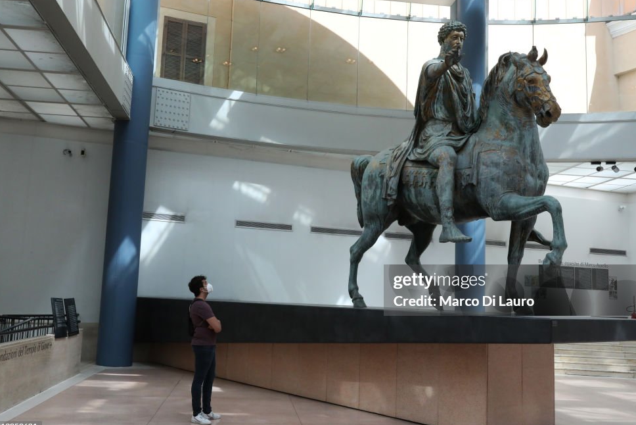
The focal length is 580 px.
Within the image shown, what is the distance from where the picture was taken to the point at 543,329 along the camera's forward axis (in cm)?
500

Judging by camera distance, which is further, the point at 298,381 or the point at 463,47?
the point at 463,47

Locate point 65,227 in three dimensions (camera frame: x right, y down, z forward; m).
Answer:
(-5.60, 0.34, 12.95)

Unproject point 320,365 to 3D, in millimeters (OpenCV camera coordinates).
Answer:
(40, 2094, 7997)

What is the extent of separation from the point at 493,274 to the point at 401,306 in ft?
3.66

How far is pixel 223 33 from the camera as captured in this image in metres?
14.7

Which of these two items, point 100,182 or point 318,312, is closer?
point 318,312

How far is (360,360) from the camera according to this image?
7370 mm

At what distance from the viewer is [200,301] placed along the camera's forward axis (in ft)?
19.7

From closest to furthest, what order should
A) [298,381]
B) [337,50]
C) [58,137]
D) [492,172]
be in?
1. [492,172]
2. [298,381]
3. [58,137]
4. [337,50]

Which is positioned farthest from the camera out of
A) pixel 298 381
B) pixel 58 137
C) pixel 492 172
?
pixel 58 137

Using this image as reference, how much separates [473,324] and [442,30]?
127 inches

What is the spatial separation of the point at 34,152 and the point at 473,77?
1010 cm

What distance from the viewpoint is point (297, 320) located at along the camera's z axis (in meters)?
7.17

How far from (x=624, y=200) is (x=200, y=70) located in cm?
1394

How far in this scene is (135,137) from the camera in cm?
1190

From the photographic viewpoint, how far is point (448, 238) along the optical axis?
578 centimetres

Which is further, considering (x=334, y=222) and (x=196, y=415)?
(x=334, y=222)

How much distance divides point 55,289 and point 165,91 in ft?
16.3

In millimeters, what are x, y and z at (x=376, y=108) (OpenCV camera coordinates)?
(1465, -2579, 14576)

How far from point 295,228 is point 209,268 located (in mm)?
2421

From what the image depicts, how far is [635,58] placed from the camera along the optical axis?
606 inches

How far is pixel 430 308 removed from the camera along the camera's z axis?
7.12 m
